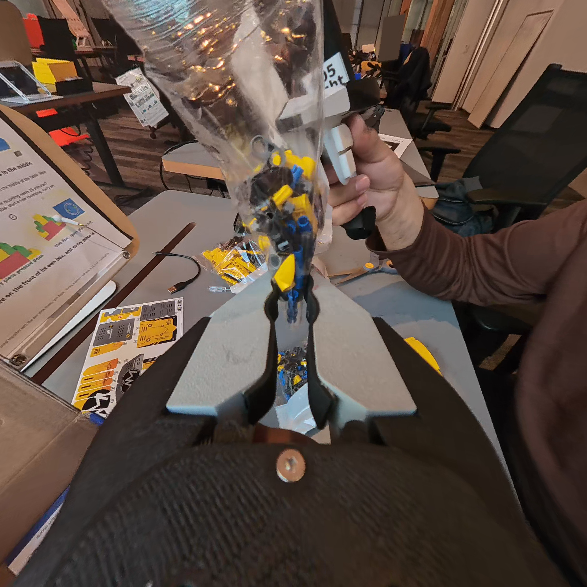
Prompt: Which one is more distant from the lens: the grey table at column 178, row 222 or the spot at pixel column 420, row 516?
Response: grey table at column 178, row 222

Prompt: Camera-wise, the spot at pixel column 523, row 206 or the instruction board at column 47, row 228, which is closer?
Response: instruction board at column 47, row 228

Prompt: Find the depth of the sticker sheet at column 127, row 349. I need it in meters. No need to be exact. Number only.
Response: 0.36

